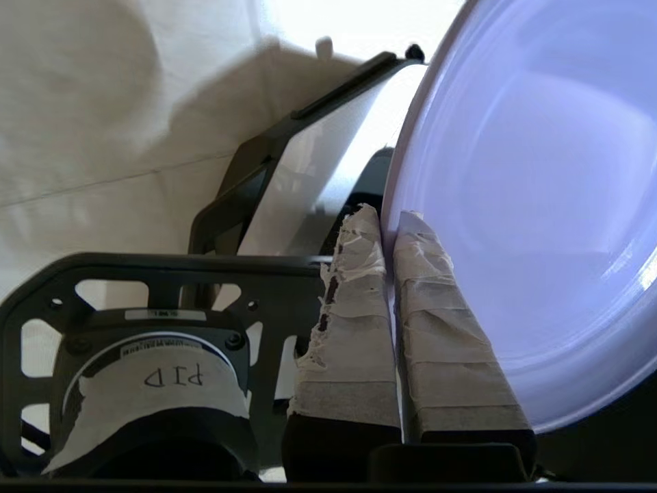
**Question:** If you measured straight from the surface at <50, 140> to the surface at <20, 102> with a ruler, what would you get? (Unit: mm)
**Answer:** 62

**Question:** If you measured straight from the surface at <36, 147> to the surface at <19, 183> with a ruler, what would you get? (Unit: mm)
**Answer:** 62

**Question:** If you measured straight from the surface at <195, 35> to the surface at <144, 26> with a ruler, what would you get? (Unit: mm)
**Answer:** 69

**Question:** Given 1500 mm, is the surface at <50, 140> nearer the camera than that? Reply YES or NO.
**Answer:** YES.

**Question:** Would you say the surface at <144, 26> sits under 400 mm away from the camera? Reply YES or NO.
**Answer:** NO.

**Question:** Does the surface at <19, 183> sit beyond the 360 mm mark from the camera? Reply YES or NO.
**Answer:** YES.

**Question:** Depth reading at the surface at <195, 35>? (Unit: mm)
**Answer:** 663

**Question:** Tell me the distance between the camera and the surface at <36, 147>. (Unit: mm)
**Answer:** 673

